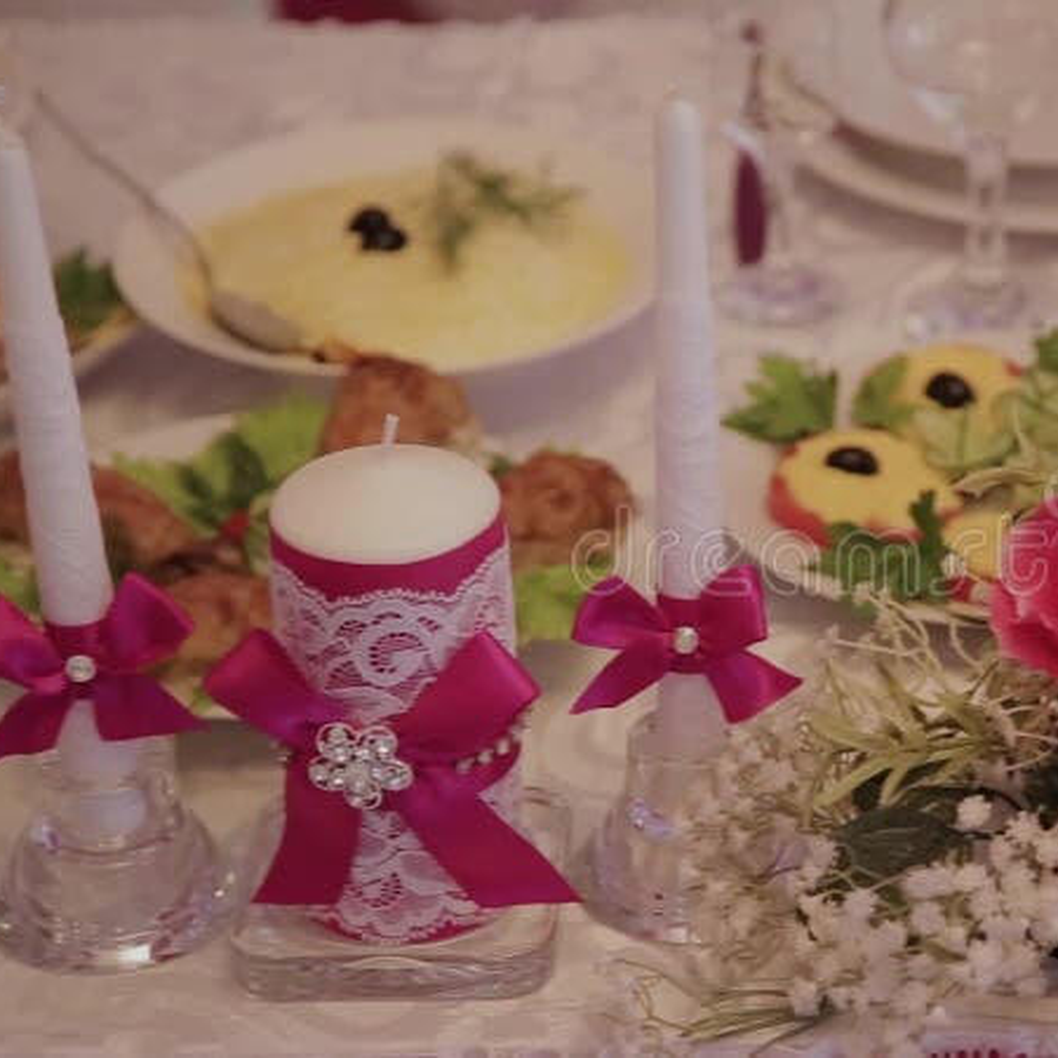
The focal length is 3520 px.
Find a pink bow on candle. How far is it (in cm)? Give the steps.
Location: (393, 774)
Edge pixels: (205, 685), (577, 896)
Span in the image = √((577 - 205)² + (896 - 685)²) = 428 px
Real span ≈ 13.5 cm
Distance = focal length × real span / span in the image = 3520 × 13.5 / 428 = 111.0 cm
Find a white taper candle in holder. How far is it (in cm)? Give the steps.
Location: (680, 556)
Edge pixels: (652, 936), (694, 111)
Span in the image = √((694 - 652)² + (936 - 111)²) = 826 px
Real span ≈ 26.8 cm
Distance = focal length × real span / span in the image = 3520 × 26.8 / 826 = 114.2 cm
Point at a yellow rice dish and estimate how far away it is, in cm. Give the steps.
Location: (417, 273)
Edge pixels: (186, 278), (628, 273)
Span in the image = √((628 - 186)² + (278 - 273)²) = 442 px
Real span ≈ 18.5 cm
Distance = focal length × real span / span in the image = 3520 × 18.5 / 442 = 147.3 cm
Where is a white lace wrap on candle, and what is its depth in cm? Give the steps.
Location: (386, 687)
Edge pixels: (391, 588), (405, 941)
Span in the image = √((405 - 391)² + (941 - 588)²) = 353 px
Real span ≈ 11.0 cm
Distance = focal length × real span / span in the image = 3520 × 11.0 / 353 = 109.7 cm
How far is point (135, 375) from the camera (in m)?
1.468
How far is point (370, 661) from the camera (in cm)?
109.8
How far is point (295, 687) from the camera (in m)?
1.103
